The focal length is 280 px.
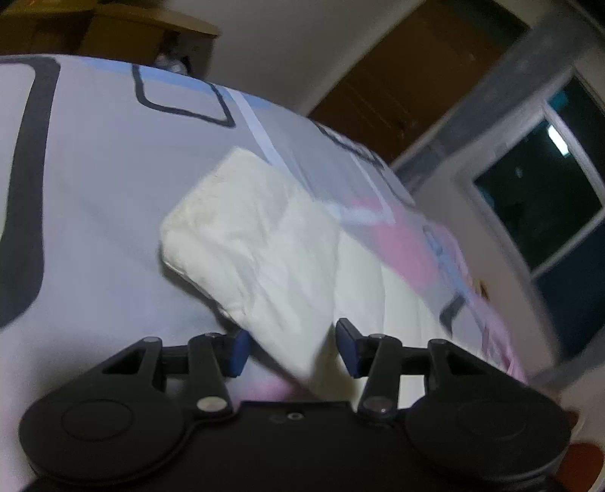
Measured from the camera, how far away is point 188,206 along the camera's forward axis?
0.490 feet

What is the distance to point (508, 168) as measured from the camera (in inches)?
55.04

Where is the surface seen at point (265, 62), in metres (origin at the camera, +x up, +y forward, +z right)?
(1.356, 1.620, -0.230)

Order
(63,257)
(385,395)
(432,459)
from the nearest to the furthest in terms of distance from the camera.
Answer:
(432,459)
(385,395)
(63,257)

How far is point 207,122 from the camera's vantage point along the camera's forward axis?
26.2 centimetres

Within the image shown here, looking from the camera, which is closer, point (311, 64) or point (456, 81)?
point (456, 81)

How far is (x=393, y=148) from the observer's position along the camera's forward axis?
175.4 centimetres

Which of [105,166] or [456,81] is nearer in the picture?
[105,166]

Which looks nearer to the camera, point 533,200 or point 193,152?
point 193,152

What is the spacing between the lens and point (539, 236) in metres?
1.331

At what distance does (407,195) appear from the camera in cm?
60.4

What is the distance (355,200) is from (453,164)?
163.0cm

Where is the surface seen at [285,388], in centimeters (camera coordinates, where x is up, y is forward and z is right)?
(-7.0, 14.2, -0.7)

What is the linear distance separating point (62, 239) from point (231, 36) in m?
1.818

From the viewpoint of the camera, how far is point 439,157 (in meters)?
1.520

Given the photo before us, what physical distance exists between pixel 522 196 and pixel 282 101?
6.317ft

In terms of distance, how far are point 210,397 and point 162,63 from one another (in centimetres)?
139.5

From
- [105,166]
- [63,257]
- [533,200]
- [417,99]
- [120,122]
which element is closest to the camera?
[63,257]

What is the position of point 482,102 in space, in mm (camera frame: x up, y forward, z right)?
(946, 1261, 1120)

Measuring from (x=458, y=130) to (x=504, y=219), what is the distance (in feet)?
2.091

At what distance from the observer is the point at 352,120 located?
1.898 meters

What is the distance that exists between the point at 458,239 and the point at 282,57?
1.734m

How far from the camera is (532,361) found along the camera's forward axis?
135.6cm
